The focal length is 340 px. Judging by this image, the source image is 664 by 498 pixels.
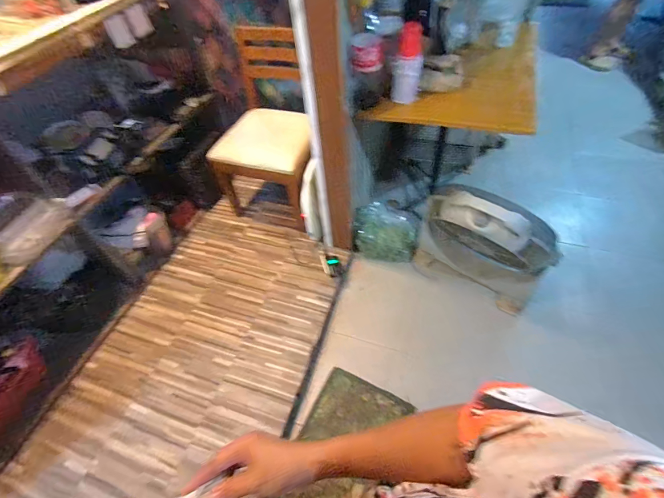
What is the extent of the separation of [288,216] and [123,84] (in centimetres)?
98.4

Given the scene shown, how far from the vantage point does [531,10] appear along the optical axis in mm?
1460

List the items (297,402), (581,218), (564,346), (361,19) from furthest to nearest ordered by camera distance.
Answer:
(581,218)
(564,346)
(297,402)
(361,19)

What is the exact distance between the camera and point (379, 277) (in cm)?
163.0

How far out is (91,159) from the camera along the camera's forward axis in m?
1.370

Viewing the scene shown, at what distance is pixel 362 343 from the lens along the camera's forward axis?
149.6 cm

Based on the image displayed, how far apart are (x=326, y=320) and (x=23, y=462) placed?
45.74 inches

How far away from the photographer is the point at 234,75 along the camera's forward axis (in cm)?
172.8

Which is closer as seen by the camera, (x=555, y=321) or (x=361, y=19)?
(x=361, y=19)

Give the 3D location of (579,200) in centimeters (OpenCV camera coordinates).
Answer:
(153.3, -30.2, 208.7)

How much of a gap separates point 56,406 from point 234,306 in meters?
0.729

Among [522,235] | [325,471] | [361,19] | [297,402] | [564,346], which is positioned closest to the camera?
[325,471]

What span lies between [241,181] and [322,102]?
94.7cm

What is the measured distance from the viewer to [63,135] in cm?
126.1

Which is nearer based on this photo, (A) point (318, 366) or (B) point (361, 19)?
(B) point (361, 19)

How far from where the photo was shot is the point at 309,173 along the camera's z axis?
1.452 m

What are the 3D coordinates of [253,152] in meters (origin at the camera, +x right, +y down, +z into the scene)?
(-0.392, -0.481, 1.687)

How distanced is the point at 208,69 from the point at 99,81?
1.603ft

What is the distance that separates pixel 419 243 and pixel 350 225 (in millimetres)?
361

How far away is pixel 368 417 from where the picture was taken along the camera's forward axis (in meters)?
1.238

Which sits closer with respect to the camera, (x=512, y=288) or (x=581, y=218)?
(x=512, y=288)

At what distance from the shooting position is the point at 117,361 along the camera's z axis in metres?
1.371

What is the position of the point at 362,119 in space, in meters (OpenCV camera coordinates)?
(0.119, -0.504, 1.309)
